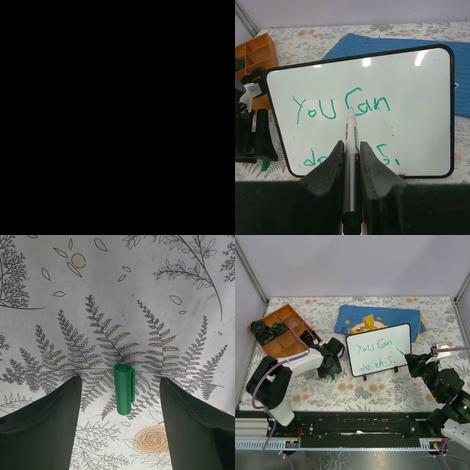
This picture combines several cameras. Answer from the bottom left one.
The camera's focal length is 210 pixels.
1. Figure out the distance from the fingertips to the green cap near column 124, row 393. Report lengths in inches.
0.4 inches
